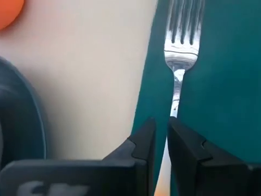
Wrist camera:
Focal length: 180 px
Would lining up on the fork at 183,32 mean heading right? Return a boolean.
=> True
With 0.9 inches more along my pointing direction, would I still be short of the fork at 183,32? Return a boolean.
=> True
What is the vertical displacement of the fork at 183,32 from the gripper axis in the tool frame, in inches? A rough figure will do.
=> 2 up
